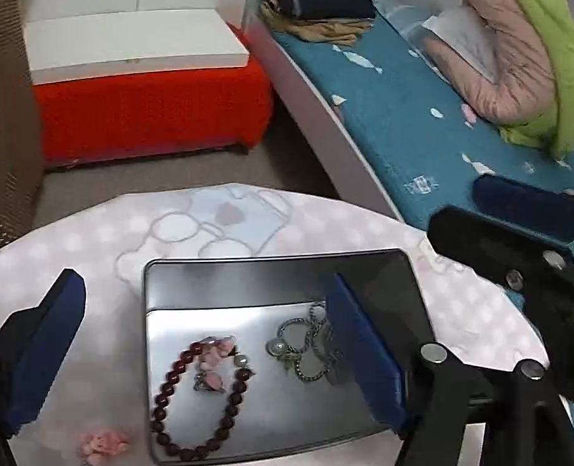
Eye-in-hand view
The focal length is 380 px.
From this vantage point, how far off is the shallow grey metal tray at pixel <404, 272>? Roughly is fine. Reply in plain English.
I'd estimate 21 cm.

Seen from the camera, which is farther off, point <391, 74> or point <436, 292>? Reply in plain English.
It's point <391, 74>.

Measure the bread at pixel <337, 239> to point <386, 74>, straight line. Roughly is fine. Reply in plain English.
I can't tell, because I don't see any bread.

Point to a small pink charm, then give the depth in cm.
<220, 347>, 21 cm

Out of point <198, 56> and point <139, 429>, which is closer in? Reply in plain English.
Point <139, 429> is nearer the lens.

